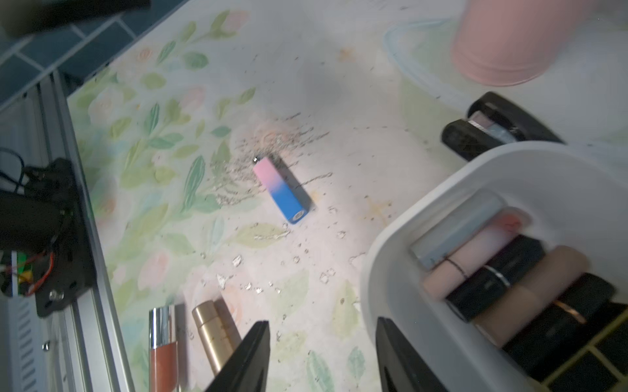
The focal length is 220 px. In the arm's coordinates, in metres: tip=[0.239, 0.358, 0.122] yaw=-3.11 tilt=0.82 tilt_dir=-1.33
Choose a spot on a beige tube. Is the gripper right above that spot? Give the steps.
Beige tube: pixel (563, 264)
Going straight down, the gripper lands at: (342, 305)
Gap right in the image ≈ 0.153 m
Gap up in the image ≈ 0.030 m
Image right, in the arm's axes = (cos(yaw), sin(yaw)) = (cos(-3.11), sin(-3.11)) = (-1.000, -0.032)
Image up, in the arm's axes = (-sin(yaw), cos(yaw)) = (0.032, -1.000)
Move = gap right × image right + gap up × image up = 0.153 × (-1.000, -0.032) + 0.030 × (0.032, -1.000) = (-0.152, -0.035) m
New position = tip + move = (0.239, 0.358) + (-0.152, -0.035) = (0.087, 0.323) m
Distance to move = √((-0.152)² + (-0.035)²) = 0.156 m
Lined up (within 0.02 m)? 0.156 ≥ 0.02, so no
